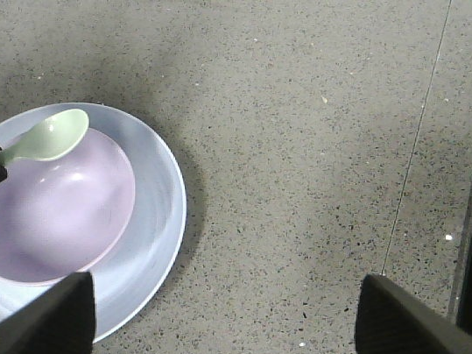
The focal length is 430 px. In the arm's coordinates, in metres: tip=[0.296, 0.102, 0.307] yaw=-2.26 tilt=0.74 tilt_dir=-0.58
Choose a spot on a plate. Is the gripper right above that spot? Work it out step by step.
Plate: pixel (130, 275)
Where the gripper would land: (254, 345)
Gap right in the image ≈ -0.104 m
Gap up in the image ≈ 0.054 m
Image right, in the arm's axes = (cos(yaw), sin(yaw)) = (cos(-2.26), sin(-2.26)) = (-0.636, -0.772)
Image up, in the arm's axes = (-sin(yaw), cos(yaw)) = (0.772, -0.636)
Move = gap right · image right + gap up · image up = -0.104 · (-0.636, -0.772) + 0.054 · (0.772, -0.636) = (0.108, 0.046) m
Goal = tip + move = (0.296, 0.102) + (0.108, 0.046) = (0.404, 0.148) m
Length of the move = √(0.108² + 0.046²) = 0.117 m
Lined up (within 0.02 m)? 0.117 ≥ 0.02, so no
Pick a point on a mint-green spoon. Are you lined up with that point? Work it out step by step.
Mint-green spoon: pixel (53, 136)
Where the gripper would land: (254, 345)
Gap right in the image ≈ -0.142 m
Gap up in the image ≈ 0.138 m
Image right, in the arm's axes = (cos(yaw), sin(yaw)) = (cos(-2.26), sin(-2.26)) = (-0.636, -0.772)
Image up, in the arm's axes = (-sin(yaw), cos(yaw)) = (0.772, -0.636)
Move = gap right · image right + gap up · image up = -0.142 · (-0.636, -0.772) + 0.138 · (0.772, -0.636) = (0.197, 0.022) m
Goal = tip + move = (0.296, 0.102) + (0.197, 0.022) = (0.493, 0.124) m
Length of the move = √(0.197² + 0.022²) = 0.198 m
Lined up (within 0.02 m)? 0.198 ≥ 0.02, so no
